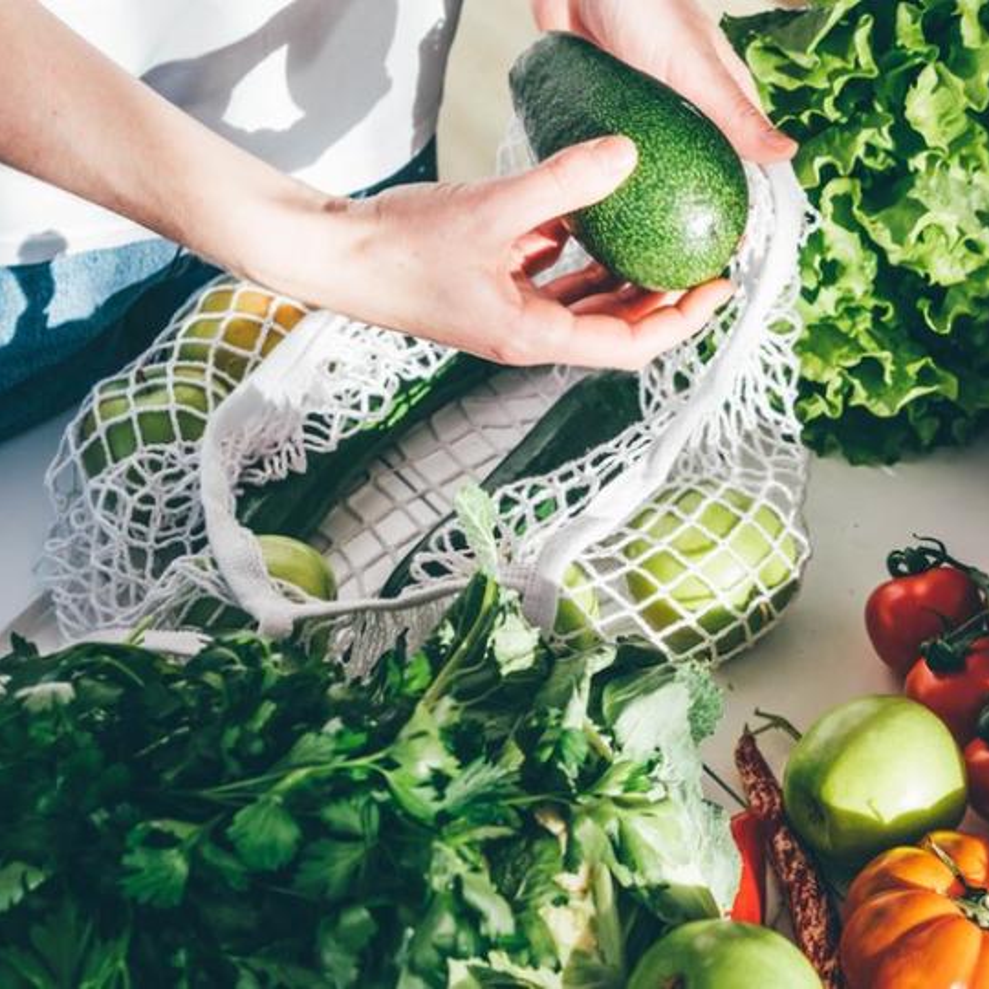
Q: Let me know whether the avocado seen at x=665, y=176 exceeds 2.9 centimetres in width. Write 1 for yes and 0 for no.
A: 1
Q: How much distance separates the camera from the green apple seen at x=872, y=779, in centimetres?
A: 89.8 centimetres
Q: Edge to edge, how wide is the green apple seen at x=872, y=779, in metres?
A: 0.074 metres
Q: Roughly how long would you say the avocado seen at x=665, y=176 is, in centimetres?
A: 12.1 centimetres
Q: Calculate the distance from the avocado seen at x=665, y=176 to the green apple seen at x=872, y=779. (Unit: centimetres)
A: 25.8 centimetres
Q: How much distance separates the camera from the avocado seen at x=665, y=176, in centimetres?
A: 90.0 centimetres
